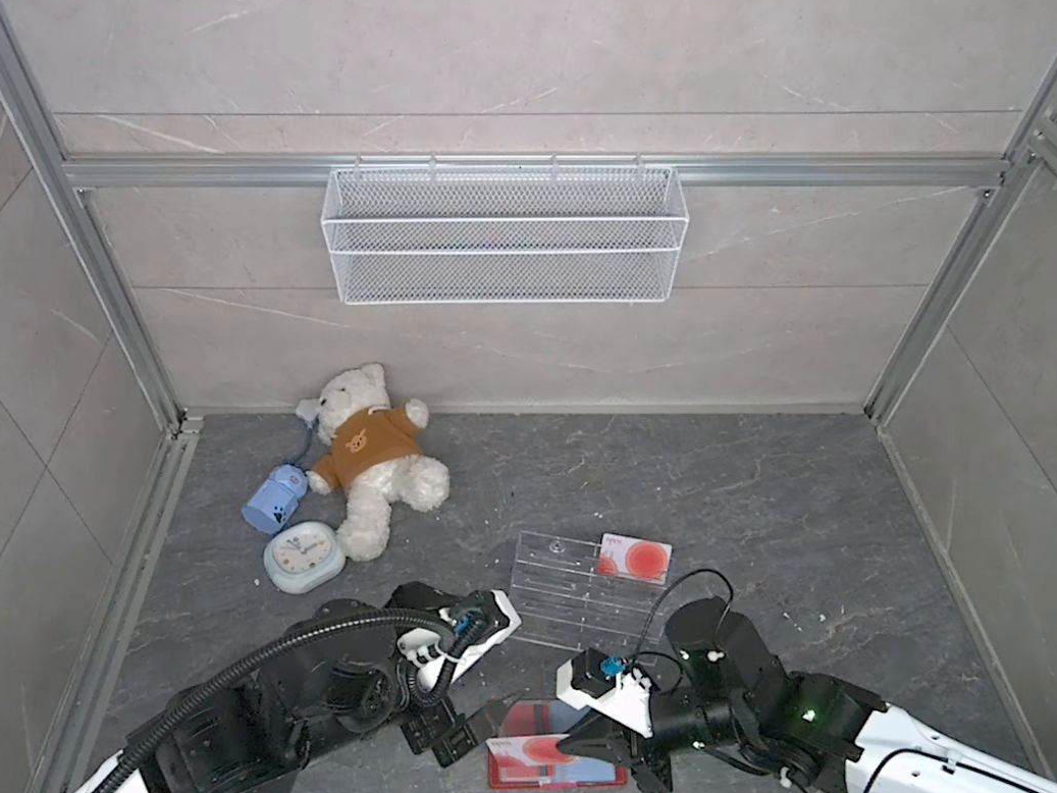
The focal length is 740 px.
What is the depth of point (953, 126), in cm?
91.6
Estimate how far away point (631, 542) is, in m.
0.93
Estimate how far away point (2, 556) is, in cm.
85.0
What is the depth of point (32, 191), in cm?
90.7
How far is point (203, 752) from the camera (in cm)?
45.1
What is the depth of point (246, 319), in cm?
112.5
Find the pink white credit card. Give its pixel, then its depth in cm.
(619, 556), 94.1 cm
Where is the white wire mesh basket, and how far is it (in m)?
(441, 244), 0.902 m
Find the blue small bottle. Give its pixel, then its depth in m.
(271, 507), 1.046 m
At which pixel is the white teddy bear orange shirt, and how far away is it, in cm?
(370, 459), 106.1 cm
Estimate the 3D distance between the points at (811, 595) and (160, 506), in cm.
96.6
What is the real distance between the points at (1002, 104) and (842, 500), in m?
0.54
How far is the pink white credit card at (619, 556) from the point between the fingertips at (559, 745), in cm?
28.7
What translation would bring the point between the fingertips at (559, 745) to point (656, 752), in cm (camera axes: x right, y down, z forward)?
8.1, -1.6, -6.3
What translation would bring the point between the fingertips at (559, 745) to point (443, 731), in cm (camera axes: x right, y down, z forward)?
-10.1, -7.0, -16.5
